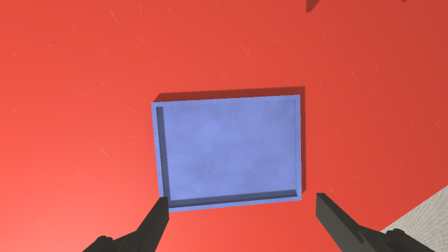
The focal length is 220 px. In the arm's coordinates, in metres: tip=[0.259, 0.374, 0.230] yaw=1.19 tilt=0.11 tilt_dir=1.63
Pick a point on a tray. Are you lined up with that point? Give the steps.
Tray: at (228, 151)
Spot straight below the gripper: (222, 152)
Error right in the picture ~ 0.010 m
Error up in the picture ~ 0.002 m
Picture right, in the arm's axes = (cos(yaw), sin(yaw)) = (cos(1.19), sin(1.19)) = (0.372, 0.928)
Picture up, in the arm's axes = (-sin(yaw), cos(yaw)) = (-0.928, 0.372)
Move = error right * picture right + error up * picture up = 0.010 * (0.372, 0.928) + 0.002 * (-0.928, 0.372) = (0.002, 0.010) m
New position = tip + move = (0.259, 0.374) + (0.002, 0.010) = (0.261, 0.384) m
Distance to move = sqrt(0.002**2 + 0.010**2) = 0.010 m
Lined up (within 0.02 m)? 0.010 < 0.02, so yes
